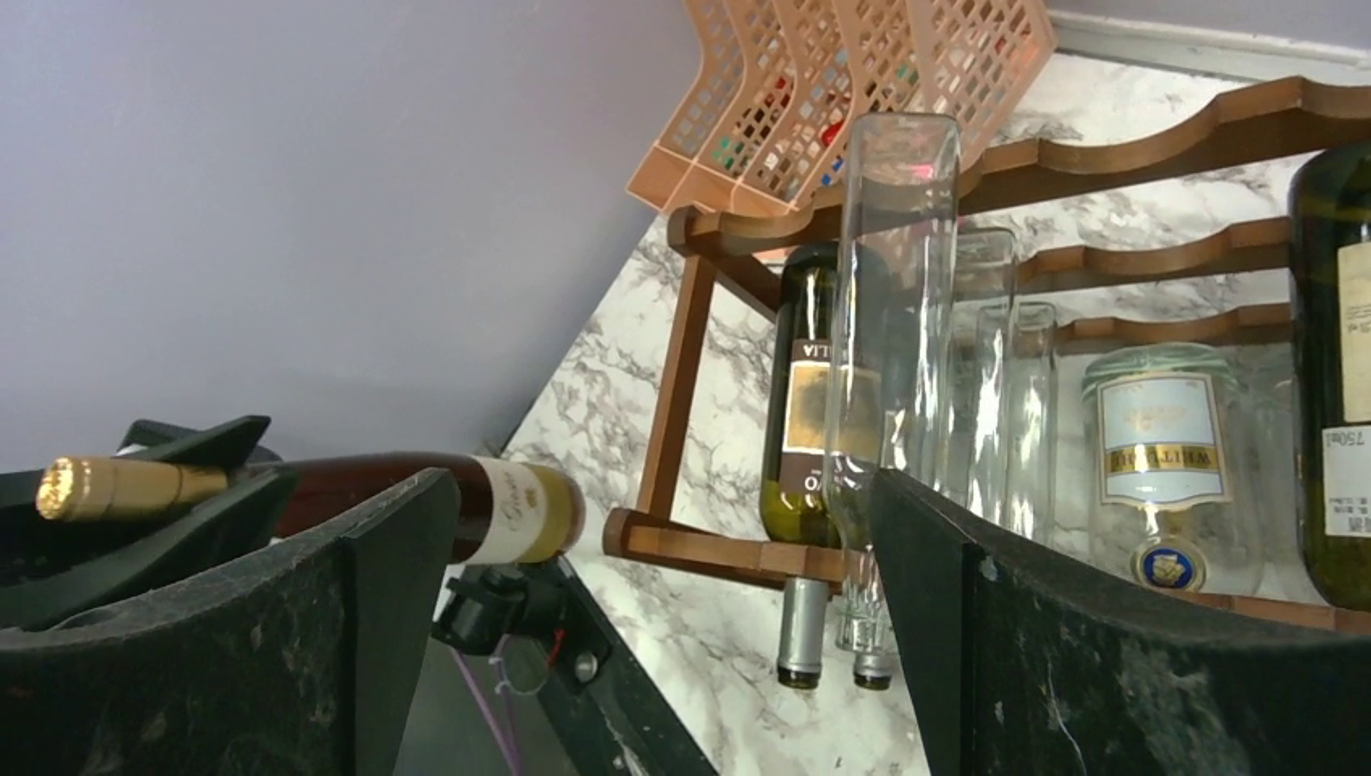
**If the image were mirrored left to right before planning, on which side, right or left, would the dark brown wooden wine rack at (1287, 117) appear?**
left

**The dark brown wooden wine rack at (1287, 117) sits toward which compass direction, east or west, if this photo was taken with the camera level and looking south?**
west

